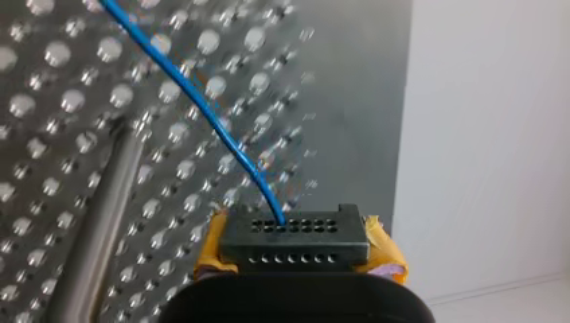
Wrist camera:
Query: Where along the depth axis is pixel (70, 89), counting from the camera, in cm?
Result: 17.0
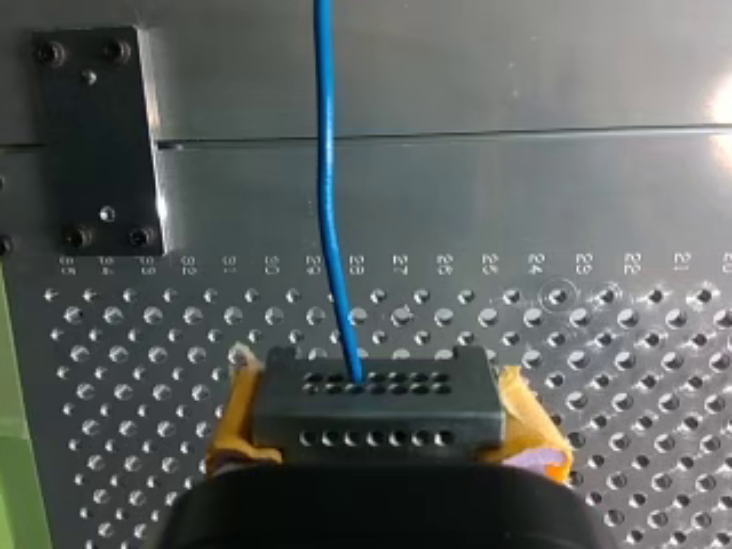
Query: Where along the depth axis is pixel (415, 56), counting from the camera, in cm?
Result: 28.8
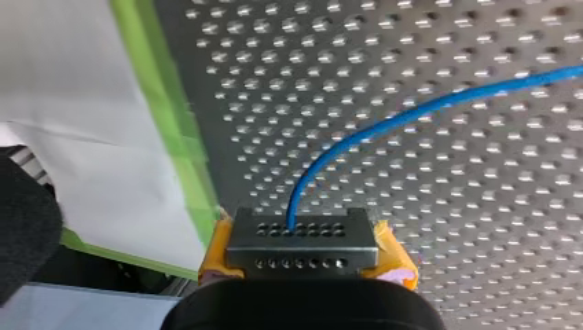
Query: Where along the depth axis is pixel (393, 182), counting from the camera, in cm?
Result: 30.7
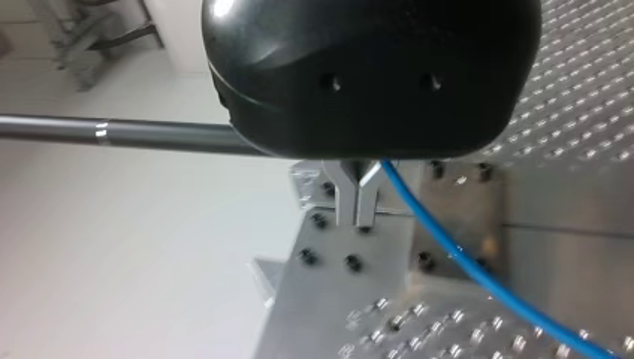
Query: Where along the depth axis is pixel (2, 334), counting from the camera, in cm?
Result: 111.9
